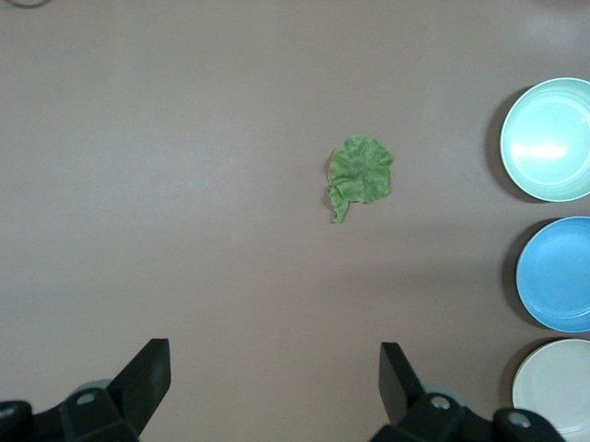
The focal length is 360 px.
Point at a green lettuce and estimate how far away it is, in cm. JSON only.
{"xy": [359, 177], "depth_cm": 60.1}
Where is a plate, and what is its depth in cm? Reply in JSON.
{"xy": [546, 129], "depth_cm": 59.1}
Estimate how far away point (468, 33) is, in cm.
58.7
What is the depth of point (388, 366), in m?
0.135
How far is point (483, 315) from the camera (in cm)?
62.1
